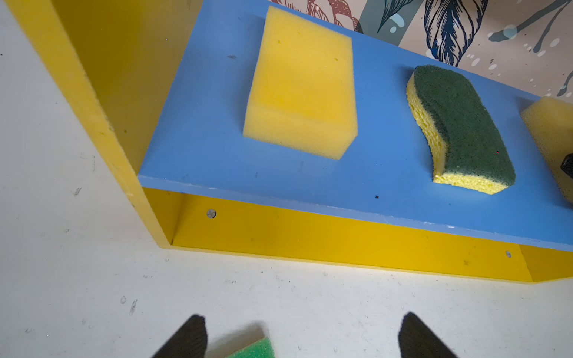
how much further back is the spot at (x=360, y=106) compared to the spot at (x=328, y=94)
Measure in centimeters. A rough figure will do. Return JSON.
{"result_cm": 5}
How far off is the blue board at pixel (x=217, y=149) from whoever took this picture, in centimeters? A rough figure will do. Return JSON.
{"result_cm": 16}
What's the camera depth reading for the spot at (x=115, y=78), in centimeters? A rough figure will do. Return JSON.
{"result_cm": 11}
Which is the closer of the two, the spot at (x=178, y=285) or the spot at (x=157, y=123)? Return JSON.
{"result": "spot at (x=157, y=123)"}
